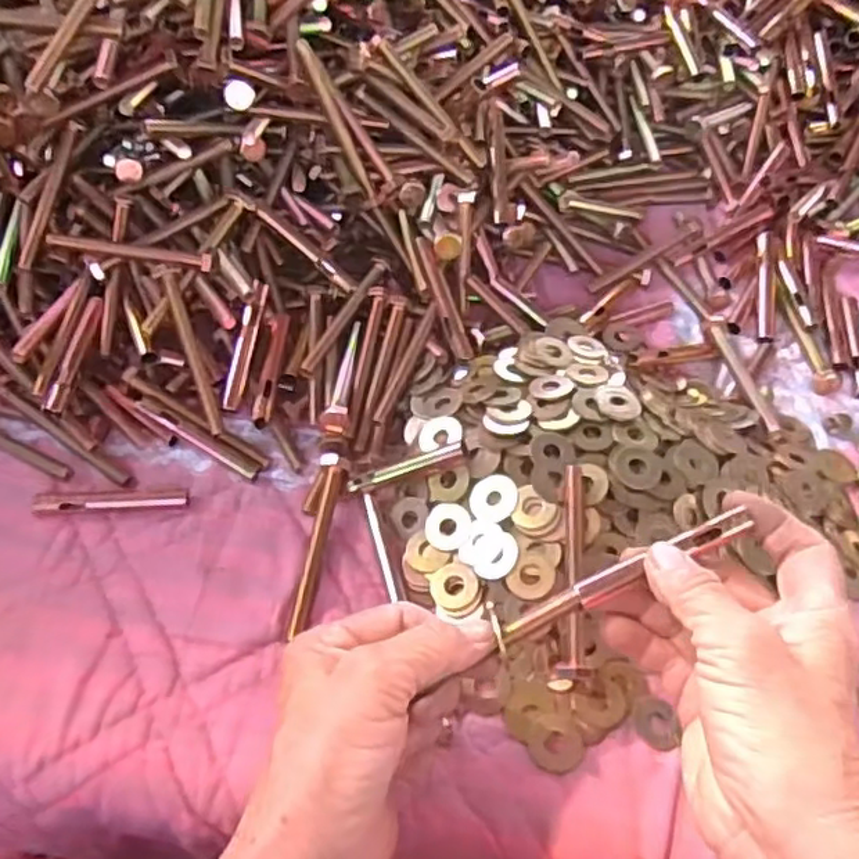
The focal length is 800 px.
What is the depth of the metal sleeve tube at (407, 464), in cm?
44.8
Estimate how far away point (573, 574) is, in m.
0.394
